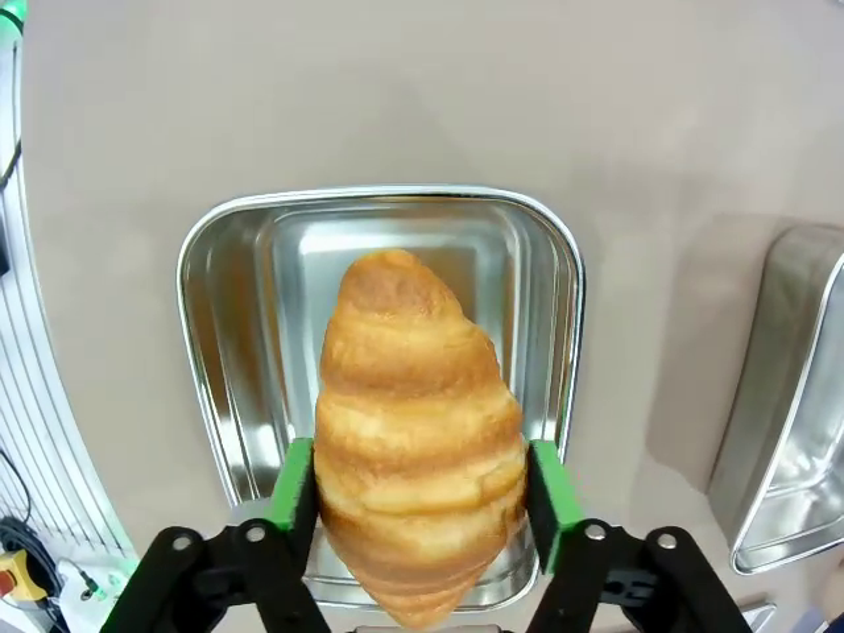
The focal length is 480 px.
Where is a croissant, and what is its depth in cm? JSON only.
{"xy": [418, 435], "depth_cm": 10.9}
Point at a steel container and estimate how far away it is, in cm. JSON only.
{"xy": [211, 329], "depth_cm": 15.9}
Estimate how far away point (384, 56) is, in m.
0.164
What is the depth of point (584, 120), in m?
0.170
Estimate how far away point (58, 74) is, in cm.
16.3
